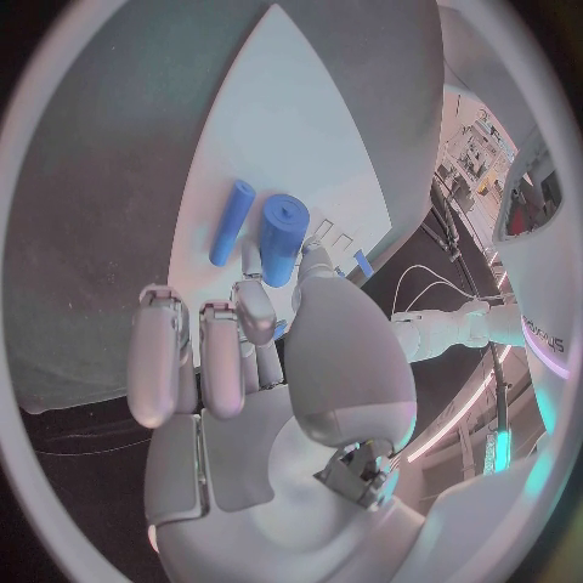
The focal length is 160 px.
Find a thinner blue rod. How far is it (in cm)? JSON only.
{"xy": [231, 221], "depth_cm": 9.2}
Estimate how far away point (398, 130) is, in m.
0.118
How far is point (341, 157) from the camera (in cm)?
11.5
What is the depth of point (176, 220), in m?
0.086
